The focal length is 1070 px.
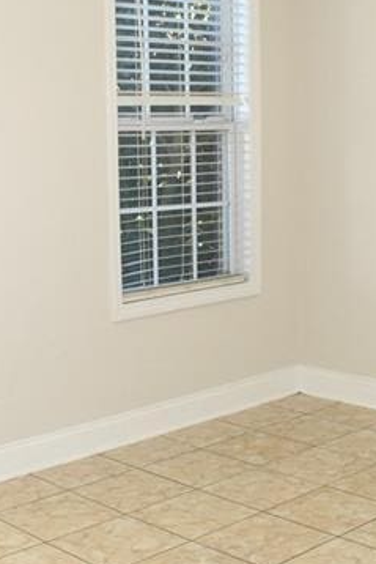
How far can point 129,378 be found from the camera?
4.55m

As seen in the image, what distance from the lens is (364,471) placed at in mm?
4124

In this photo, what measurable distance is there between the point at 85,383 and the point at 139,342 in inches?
12.4

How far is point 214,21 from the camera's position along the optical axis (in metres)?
4.80

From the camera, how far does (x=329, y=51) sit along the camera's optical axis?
4969mm

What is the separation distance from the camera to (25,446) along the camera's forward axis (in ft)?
13.8

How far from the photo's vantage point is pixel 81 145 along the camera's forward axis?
427cm

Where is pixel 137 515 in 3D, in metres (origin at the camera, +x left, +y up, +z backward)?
(0.17, -0.81, -3.74)

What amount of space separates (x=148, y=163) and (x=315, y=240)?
40.0 inches

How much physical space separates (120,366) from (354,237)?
4.24 feet

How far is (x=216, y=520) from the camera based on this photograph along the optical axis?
367cm

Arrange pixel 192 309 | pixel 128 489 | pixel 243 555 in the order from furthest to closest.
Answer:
pixel 192 309
pixel 128 489
pixel 243 555

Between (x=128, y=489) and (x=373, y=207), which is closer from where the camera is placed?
(x=128, y=489)

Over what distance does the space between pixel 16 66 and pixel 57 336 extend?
1.05 m

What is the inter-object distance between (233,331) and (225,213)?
550 mm

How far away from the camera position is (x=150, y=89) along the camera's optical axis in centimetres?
453

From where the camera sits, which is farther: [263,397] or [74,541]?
[263,397]

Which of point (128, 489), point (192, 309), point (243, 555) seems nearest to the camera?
point (243, 555)

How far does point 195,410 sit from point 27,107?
157cm

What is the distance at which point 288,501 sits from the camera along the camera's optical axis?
382 cm

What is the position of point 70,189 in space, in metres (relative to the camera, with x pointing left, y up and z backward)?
(0.46, 0.36, -4.25)

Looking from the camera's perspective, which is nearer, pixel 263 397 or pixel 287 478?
pixel 287 478

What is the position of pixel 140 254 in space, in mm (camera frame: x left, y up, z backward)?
(200, 118, -4597)
